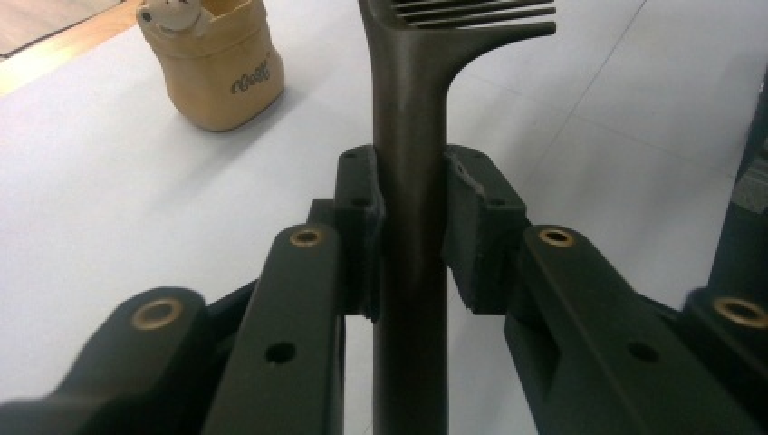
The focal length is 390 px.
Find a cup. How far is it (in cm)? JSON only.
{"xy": [214, 62], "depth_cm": 24.6}
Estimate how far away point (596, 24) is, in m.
0.354
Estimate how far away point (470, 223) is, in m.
0.090
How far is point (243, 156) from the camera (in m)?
0.274
